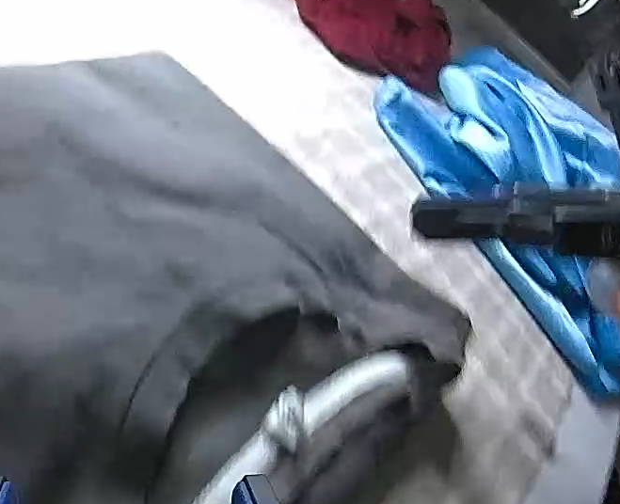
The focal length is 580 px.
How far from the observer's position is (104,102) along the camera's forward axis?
0.789 ft

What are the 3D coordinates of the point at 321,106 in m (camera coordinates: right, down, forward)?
(0.012, -0.103, 0.406)

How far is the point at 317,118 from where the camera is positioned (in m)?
0.39

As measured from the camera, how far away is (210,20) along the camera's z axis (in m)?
0.42

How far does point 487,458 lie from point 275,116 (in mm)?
234

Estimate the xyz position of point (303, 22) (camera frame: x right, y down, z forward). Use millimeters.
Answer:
(6, -215, 519)

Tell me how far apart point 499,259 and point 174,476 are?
291 millimetres

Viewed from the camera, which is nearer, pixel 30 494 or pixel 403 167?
pixel 30 494

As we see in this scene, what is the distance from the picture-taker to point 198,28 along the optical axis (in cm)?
39.9

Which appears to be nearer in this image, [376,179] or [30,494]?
[30,494]

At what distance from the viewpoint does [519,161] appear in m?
0.41

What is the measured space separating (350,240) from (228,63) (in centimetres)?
18.1

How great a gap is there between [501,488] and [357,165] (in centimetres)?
21.3

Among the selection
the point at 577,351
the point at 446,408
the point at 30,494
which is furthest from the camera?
the point at 577,351

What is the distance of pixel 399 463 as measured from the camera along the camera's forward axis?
224mm

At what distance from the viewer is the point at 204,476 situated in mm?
160

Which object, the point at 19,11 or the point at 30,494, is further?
the point at 19,11

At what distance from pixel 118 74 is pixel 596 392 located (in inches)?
14.77

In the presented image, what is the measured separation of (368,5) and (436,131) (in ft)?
0.87

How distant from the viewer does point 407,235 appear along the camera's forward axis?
353mm

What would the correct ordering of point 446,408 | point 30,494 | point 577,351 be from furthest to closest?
point 577,351, point 446,408, point 30,494

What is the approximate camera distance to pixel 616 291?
154mm

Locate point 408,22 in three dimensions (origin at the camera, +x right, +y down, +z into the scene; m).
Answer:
(0.126, -0.258, 0.620)
